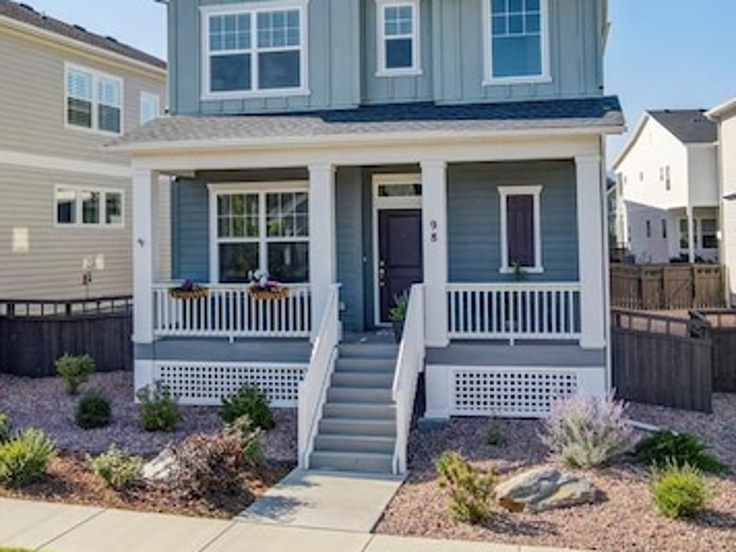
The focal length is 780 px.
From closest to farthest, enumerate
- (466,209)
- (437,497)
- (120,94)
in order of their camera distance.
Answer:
(437,497), (466,209), (120,94)

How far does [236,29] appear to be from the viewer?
1413cm

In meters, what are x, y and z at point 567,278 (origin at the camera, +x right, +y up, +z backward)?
(3.41, -0.01, -13.64)

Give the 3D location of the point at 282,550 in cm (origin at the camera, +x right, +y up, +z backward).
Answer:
(-80, -251, -746)

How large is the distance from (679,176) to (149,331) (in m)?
25.1

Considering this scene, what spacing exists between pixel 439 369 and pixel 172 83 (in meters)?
7.30

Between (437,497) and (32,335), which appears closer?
(437,497)

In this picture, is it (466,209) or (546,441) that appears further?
(466,209)

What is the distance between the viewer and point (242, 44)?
556 inches

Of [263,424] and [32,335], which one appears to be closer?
[263,424]

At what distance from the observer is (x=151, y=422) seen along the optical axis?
11.4 meters

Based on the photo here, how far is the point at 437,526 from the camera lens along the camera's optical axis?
8.17 metres

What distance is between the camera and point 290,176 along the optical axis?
14.5m

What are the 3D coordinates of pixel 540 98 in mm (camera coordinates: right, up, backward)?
(2997, 3102, -13509)

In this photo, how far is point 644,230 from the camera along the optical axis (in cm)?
3844

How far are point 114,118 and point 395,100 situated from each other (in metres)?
10.5

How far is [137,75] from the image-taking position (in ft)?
72.2

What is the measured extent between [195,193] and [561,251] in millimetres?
6848

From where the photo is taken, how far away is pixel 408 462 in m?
10.4

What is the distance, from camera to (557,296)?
12.3m

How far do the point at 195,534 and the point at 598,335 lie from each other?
21.5ft

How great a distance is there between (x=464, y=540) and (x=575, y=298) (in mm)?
6188

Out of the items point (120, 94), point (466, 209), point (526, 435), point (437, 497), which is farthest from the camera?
point (120, 94)
